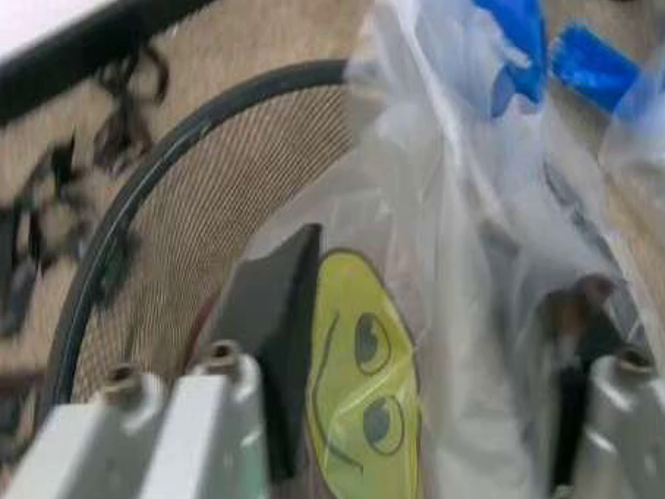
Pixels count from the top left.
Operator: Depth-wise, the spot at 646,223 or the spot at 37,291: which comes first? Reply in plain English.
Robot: Pretty sure it's the spot at 37,291.
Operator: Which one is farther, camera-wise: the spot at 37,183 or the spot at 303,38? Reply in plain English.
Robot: The more distant is the spot at 303,38.
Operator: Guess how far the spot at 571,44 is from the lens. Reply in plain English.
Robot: About 55.6 cm from the camera.
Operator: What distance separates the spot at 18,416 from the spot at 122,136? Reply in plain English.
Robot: It's about 20.9 cm.
